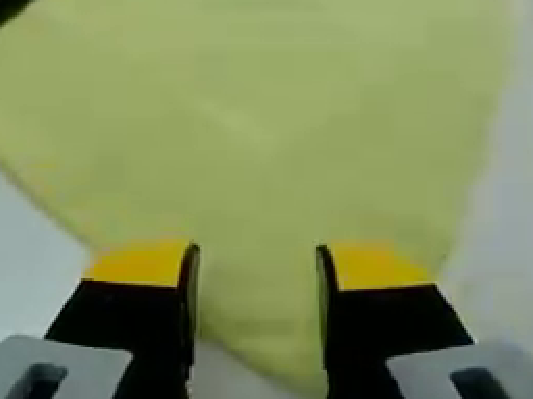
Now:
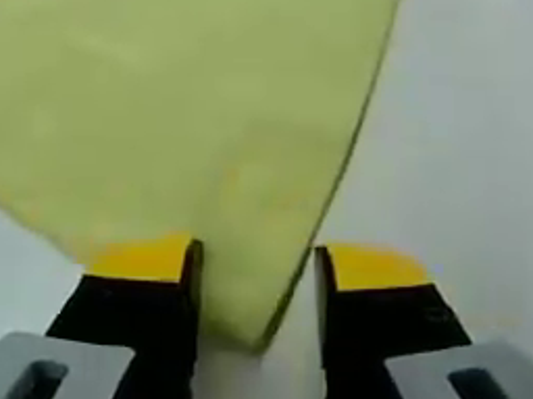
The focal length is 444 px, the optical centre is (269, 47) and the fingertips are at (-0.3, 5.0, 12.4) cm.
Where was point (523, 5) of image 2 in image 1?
out of view
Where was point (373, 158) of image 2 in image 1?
[460, 261]
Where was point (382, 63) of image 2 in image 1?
[473, 173]
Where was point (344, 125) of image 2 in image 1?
[439, 227]
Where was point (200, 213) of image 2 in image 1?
[281, 278]
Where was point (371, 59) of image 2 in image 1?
[466, 170]
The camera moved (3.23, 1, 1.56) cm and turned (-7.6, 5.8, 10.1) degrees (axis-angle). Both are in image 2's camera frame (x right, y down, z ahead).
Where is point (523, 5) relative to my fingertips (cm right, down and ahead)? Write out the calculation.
Match in image 1: out of view, so can't triangulate
Estimated depth ≈ 21.0 cm
Right of the camera ≈ 13.7 cm
Down from the camera ≈ -2.3 cm
Offset = (right, down, depth) - fingertips = (13.7, -2.3, 21.0) - (-0.3, 5.0, 12.4) = (14.0, -7.3, 8.6) cm
Is that point where the fingertips would close? no
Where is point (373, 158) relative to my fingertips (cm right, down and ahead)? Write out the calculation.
Match in image 1: (460, 261)
Lens distortion: too large to triangulate
Estimated depth ≈ 14.8 cm
Right of the camera ≈ 3.6 cm
Down from the camera ≈ 3.9 cm
Offset = (right, down, depth) - fingertips = (3.6, 3.9, 14.8) - (-0.3, 5.0, 12.4) = (3.9, -1.1, 2.4) cm
Is that point where the fingertips would close? no
